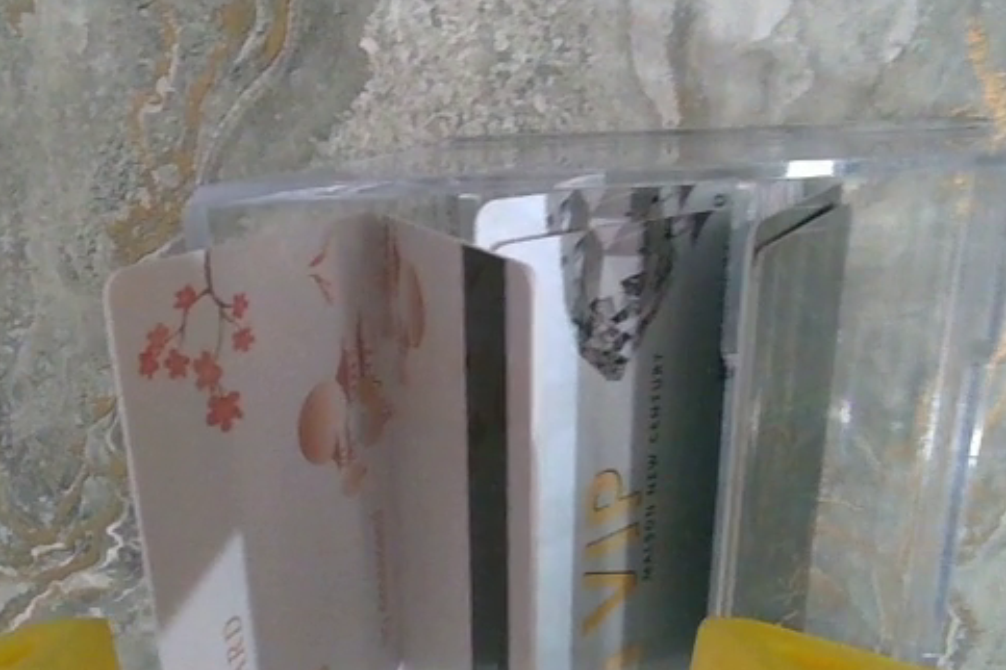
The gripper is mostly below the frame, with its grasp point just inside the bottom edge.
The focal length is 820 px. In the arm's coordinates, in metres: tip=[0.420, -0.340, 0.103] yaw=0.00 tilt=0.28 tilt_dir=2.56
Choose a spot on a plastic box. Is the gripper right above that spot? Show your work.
Plastic box: at (967, 336)
Spot straight below the gripper: (493, 420)
Error right in the picture ≈ 0.084 m
Error up in the picture ≈ 0.021 m
Picture right, in the arm's axes = (cos(yaw), sin(yaw)) = (cos(0.00), sin(0.00)) = (1.000, 0.000)
Picture up, in the arm's axes = (-sin(yaw), cos(yaw)) = (0.000, 1.000)
Move = error right × picture right + error up × picture up = 0.084 × (1.000, 0.000) + 0.021 × (0.000, 1.000) = (0.084, 0.021) m
Target = tip + move = (0.420, -0.340) + (0.084, 0.021) = (0.504, -0.319) m
Length of the move = √(0.084² + 0.021²) = 0.087 m
Lined up (within 0.02 m)? 0.087 ≥ 0.02, so no
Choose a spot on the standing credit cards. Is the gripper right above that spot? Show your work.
Standing credit cards: at (317, 525)
Spot straight below the gripper: (493, 420)
Error right in the picture ≈ -0.018 m
Error up in the picture ≈ 0.004 m
Picture right, in the arm's axes = (cos(yaw), sin(yaw)) = (cos(0.00), sin(0.00)) = (1.000, 0.000)
Picture up, in the arm's axes = (-sin(yaw), cos(yaw)) = (0.000, 1.000)
Move = error right × picture right + error up × picture up = -0.018 × (1.000, 0.000) + 0.004 × (0.000, 1.000) = (-0.018, 0.004) m
Target = tip + move = (0.420, -0.340) + (-0.018, 0.004) = (0.402, -0.336) m
Length of the move = √((-0.018)² + 0.004²) = 0.018 m
Lined up (within 0.02 m)? 0.018 < 0.02, so yes
